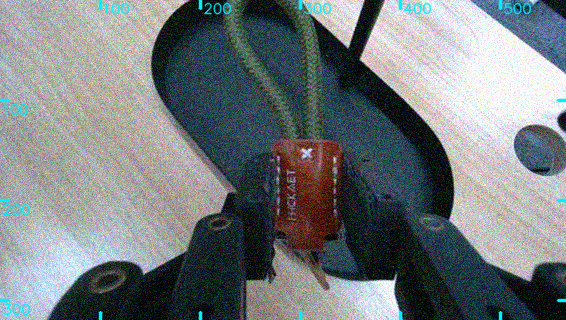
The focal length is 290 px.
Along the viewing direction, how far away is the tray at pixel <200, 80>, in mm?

283

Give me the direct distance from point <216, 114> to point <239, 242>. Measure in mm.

224

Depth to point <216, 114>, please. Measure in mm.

274

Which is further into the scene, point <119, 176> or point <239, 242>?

point <119, 176>

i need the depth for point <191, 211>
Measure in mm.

251

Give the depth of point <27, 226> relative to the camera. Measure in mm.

247

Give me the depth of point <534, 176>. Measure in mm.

259

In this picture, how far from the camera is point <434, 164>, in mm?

248

